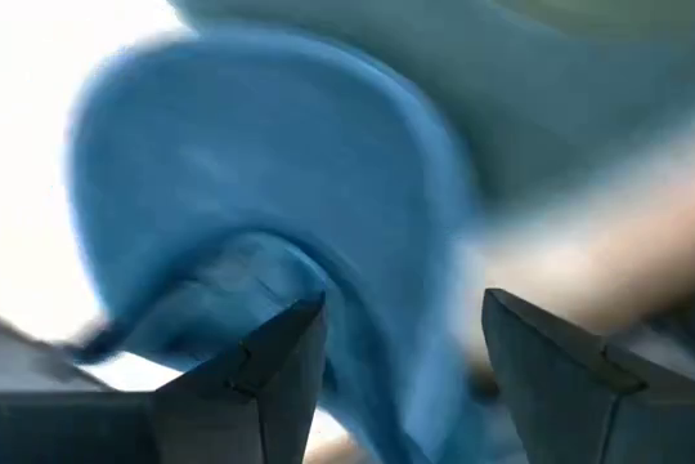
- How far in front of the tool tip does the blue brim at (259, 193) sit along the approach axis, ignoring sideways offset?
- 5.5 cm
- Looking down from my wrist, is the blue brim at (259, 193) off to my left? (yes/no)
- yes
